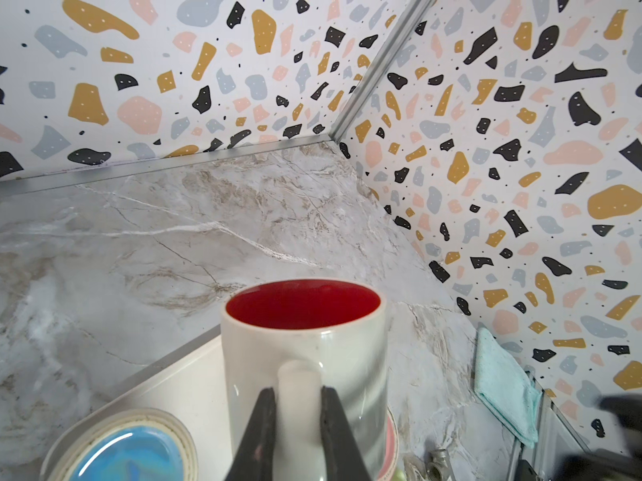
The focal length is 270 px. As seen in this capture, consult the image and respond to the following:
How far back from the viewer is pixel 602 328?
570mm

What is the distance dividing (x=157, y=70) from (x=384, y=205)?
58.2cm

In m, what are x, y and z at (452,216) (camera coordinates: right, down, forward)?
(0.310, -0.051, 0.669)

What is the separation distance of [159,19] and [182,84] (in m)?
0.081

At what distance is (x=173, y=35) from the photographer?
31.9cm

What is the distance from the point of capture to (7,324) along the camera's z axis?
234 millimetres

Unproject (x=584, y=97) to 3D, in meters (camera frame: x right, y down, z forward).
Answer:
(0.443, -0.226, 0.497)

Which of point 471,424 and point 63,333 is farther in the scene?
point 471,424

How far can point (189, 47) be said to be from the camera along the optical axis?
341 mm

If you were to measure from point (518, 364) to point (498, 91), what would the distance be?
1.794ft

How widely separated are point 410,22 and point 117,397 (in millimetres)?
759

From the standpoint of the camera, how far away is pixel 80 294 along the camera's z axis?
0.274 metres

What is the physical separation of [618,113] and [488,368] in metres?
0.470

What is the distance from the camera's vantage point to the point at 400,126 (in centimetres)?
67.7

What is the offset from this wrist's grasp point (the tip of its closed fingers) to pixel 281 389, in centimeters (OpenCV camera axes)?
(-0.7, -0.9, -0.8)

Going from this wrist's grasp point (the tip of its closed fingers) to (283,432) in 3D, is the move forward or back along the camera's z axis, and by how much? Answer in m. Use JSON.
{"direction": "back", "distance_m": 0.023}

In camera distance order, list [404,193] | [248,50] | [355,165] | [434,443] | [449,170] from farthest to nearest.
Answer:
[355,165] > [404,193] > [449,170] > [434,443] > [248,50]

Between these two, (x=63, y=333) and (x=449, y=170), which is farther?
(x=449, y=170)

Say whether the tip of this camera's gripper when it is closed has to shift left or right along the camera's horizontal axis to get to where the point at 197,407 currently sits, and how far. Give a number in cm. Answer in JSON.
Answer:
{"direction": "left", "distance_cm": 13.0}

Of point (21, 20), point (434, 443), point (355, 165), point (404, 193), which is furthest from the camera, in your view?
point (355, 165)

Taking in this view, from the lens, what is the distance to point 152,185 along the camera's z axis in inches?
15.06

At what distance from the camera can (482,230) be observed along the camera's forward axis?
2.112 ft

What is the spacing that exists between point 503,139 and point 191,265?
2.049 ft

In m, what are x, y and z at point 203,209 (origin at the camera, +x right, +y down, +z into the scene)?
(-0.183, -0.044, 0.408)

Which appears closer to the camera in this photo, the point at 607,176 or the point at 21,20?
the point at 21,20

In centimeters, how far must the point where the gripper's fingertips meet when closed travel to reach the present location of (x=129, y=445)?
15.2

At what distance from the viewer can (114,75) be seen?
30.7 cm
